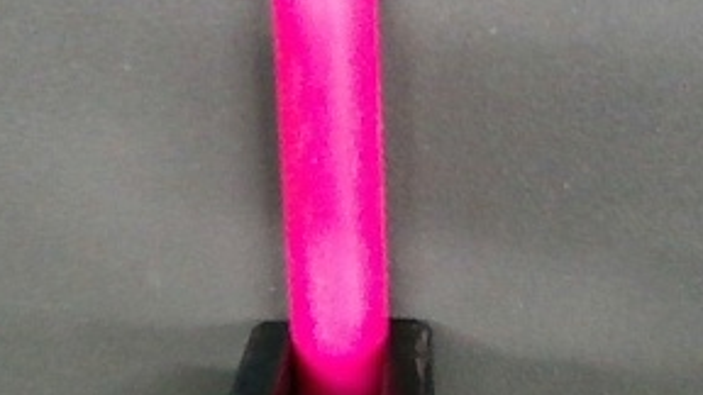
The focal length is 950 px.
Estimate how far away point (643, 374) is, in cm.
16.5
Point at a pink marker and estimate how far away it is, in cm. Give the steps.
Pixel: (325, 203)
Edges: (279, 146), (384, 142)
Span in the image = sqrt((384 - 279)^2 + (146 - 142)^2) = 105 px
Real span: about 1.5 cm
Distance from the camera = focal length * real span / span in the image = 950 * 1.5 / 105 = 13.6 cm
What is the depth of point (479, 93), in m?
0.15
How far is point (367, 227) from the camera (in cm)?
13.7
